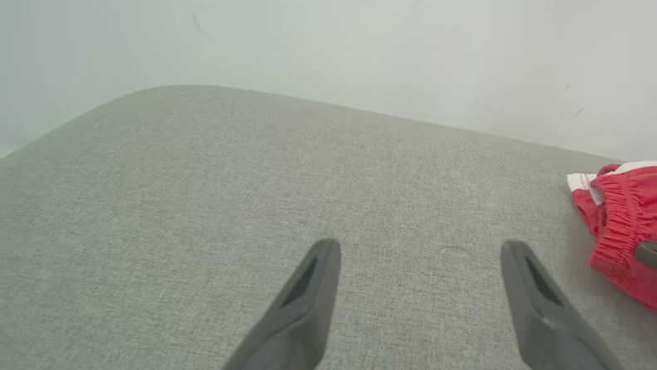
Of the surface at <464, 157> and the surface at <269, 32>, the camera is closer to the surface at <464, 157>.
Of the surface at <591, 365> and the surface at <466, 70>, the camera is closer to the surface at <591, 365>.
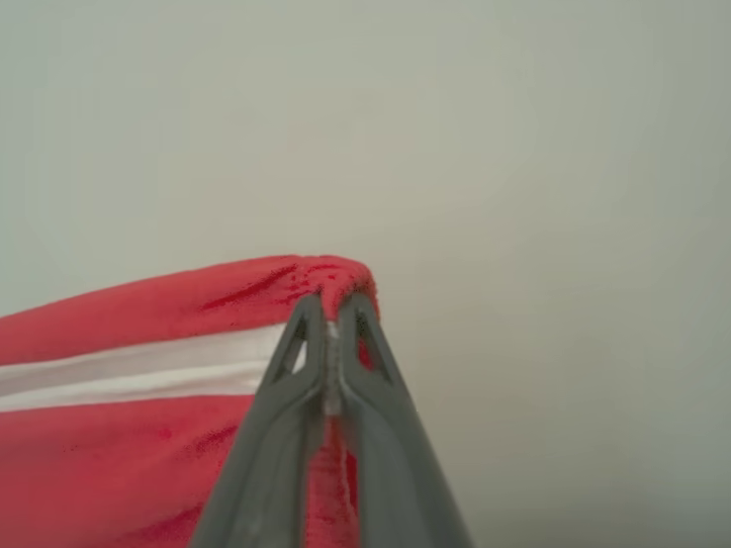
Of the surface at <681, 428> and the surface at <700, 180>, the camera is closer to the surface at <700, 180>.
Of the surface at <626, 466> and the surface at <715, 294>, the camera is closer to the surface at <715, 294>.
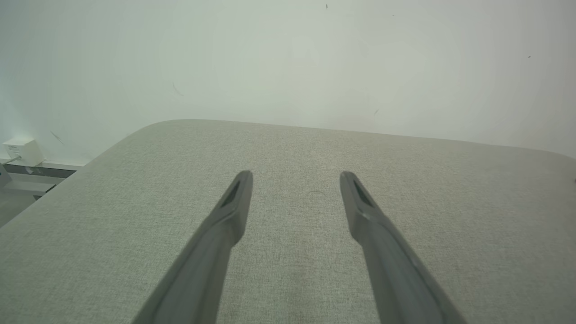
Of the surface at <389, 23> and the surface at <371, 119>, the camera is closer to the surface at <389, 23>.
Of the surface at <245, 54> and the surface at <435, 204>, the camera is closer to the surface at <435, 204>.
